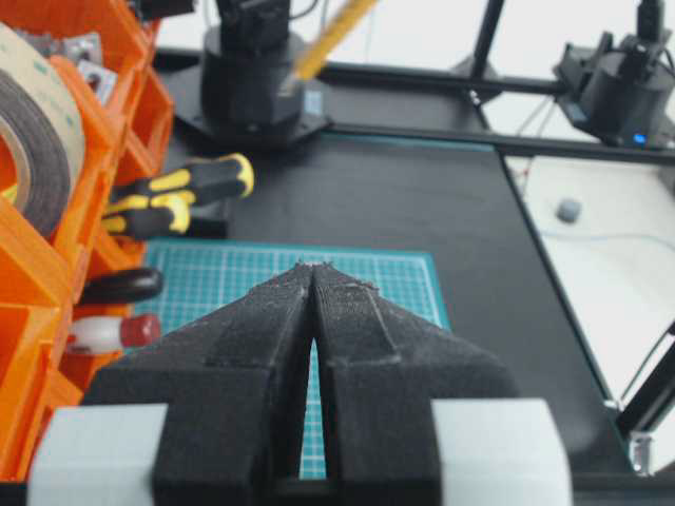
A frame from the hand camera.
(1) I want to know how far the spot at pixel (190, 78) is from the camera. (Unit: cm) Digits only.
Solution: 86.2
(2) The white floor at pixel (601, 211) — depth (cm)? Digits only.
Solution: 214.5
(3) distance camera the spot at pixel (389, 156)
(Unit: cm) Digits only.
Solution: 81.5
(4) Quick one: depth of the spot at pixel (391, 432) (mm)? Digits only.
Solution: 68
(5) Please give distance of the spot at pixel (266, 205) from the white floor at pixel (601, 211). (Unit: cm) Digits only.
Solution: 171.9
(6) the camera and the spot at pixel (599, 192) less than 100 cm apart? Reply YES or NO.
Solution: NO
